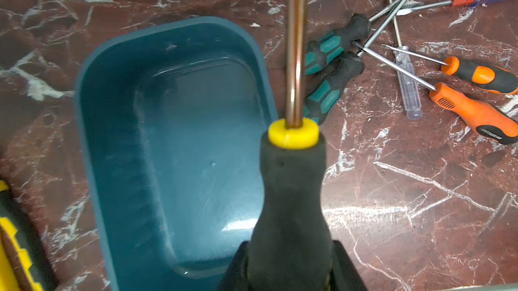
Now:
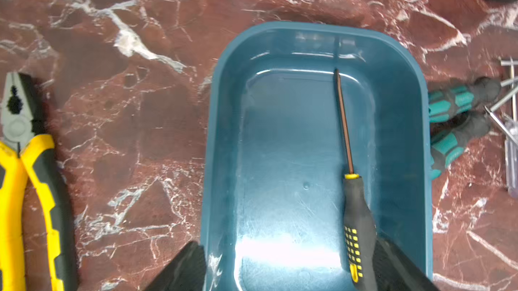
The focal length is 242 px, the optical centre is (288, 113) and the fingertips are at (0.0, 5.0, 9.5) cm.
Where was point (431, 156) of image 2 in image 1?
[304, 107]
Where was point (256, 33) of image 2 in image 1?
[101, 52]
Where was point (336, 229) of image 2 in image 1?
[248, 191]
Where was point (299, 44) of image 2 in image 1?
[155, 47]
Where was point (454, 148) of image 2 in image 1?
[328, 93]
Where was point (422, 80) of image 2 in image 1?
[255, 46]
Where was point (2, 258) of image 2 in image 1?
out of view
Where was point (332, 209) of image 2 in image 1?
[241, 176]
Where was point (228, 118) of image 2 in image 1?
[122, 128]
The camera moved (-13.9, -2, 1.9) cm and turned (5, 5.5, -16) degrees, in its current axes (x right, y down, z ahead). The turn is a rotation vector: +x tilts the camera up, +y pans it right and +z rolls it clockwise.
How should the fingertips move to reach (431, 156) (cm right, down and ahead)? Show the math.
In image 1: (304, 107)
Lens distortion: small
Corrected for the turn = (304, 107) rotated by (-5, -5.5, 16) degrees = (279, 129)
Disparity in x = 279 - 431 = -152 px
Pixels from centre = 279 - 288 = -9 px
Depth = (focal length * move right - pixels from centre * move ahead) / disparity = (242 * (-13.9) - (-9) * 1.9) / (-152) = (-3363.8 - (-17.1)) / (-152) = -3346.7 / (-152) = 22.0 cm
Right of the camera: about 13.0 cm
Down from the camera: about 3.6 cm
From the fingertips = (right, down, depth) - fingertips = (13.0, 3.6, 22.0) - (0.0, 5.0, 9.5) = (13.0, -1.4, 12.5) cm
Between the fingers? no
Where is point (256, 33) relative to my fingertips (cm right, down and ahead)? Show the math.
In image 1: (101, 52)
Lens distortion: small
Corrected for the turn = (101, 52) rotated by (-5, -5.5, 16) degrees = (91, 15)
Disparity in x = 91 - 256 = -165 px
Pixels from centre = 91 - 288 = -197 px
Depth = (focal length * move right - pixels from centre * move ahead) / disparity = (242 * (-13.9) - (-197) * 1.9) / (-165) = (-3363.8 - (-374.3)) / (-165) = -2989.5 / (-165) = 18.1 cm
Right of the camera: about -2.4 cm
Down from the camera: about -5.6 cm
From the fingertips = (right, down, depth) - fingertips = (-2.4, -5.6, 18.1) - (0.0, 5.0, 9.5) = (-2.4, -10.6, 8.6) cm
Between the fingers? no
